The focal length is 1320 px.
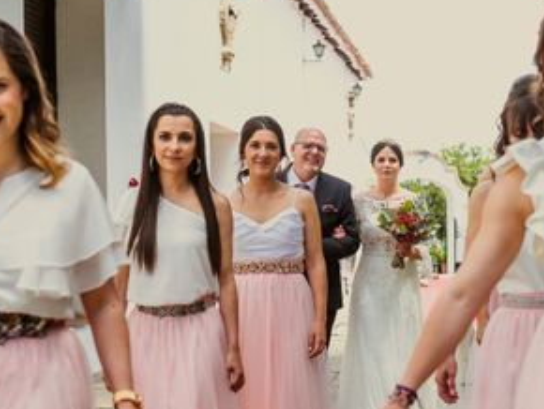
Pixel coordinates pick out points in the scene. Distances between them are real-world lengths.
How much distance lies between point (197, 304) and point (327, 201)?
10.2 ft

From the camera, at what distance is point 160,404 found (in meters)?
5.55

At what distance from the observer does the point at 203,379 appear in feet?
18.3

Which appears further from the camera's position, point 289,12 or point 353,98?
point 353,98

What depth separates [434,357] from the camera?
11.7ft

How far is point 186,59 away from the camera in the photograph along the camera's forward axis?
16.8 m

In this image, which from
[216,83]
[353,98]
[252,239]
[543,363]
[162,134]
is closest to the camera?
[543,363]

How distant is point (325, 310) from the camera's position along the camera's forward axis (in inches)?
270

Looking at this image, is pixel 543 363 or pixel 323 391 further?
pixel 323 391

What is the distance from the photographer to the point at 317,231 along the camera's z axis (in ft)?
22.8

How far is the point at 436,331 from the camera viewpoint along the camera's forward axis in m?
3.58

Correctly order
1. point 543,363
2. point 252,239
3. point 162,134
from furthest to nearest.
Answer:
1. point 252,239
2. point 162,134
3. point 543,363

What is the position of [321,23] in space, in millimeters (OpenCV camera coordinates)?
(1096, -3958, 29036)

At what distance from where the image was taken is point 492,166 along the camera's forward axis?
3757mm

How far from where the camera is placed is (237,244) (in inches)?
273

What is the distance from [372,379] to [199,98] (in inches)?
354

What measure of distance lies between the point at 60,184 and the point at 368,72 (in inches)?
1422

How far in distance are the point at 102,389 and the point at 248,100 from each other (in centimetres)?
954

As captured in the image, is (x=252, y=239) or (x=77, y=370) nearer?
(x=77, y=370)

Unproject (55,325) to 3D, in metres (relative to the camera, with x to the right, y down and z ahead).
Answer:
(-0.59, 0.33, 3.61)

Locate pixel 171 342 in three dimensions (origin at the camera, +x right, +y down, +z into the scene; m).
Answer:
(-0.43, 0.59, 5.64)

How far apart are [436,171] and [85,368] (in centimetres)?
4723

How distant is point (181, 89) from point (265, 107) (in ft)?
21.2
